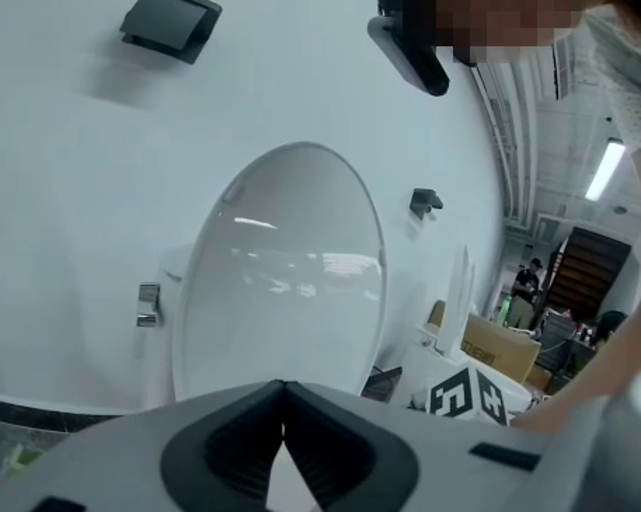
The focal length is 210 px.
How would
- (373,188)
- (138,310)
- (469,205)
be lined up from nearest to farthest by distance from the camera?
1. (138,310)
2. (373,188)
3. (469,205)

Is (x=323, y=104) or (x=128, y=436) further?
(x=323, y=104)

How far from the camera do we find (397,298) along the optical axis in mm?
1145

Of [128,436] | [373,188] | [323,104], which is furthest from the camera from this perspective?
[373,188]

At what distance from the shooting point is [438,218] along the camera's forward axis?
4.207ft

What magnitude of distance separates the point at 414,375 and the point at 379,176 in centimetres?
95.1

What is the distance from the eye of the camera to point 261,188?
0.230m

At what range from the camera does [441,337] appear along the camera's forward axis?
92.7 cm

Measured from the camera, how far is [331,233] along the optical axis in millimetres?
317

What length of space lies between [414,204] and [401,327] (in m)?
0.756

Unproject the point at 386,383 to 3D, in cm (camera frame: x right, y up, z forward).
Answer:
(46.5, -82.7, 125.9)

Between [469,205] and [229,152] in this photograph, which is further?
[469,205]

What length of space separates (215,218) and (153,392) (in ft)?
0.667

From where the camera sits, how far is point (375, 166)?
789 mm

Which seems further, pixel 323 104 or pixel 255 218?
pixel 323 104

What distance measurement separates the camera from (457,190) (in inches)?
56.95

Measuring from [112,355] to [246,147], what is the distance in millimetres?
608

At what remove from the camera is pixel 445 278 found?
64.62 inches

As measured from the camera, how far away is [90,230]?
0.274 metres

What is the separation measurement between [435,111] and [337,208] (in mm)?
1222

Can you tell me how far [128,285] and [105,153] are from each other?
28.5cm

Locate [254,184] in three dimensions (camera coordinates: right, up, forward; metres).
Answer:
(-0.071, 0.081, 0.223)

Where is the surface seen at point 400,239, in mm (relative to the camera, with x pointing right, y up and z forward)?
(383, 83, 1017)
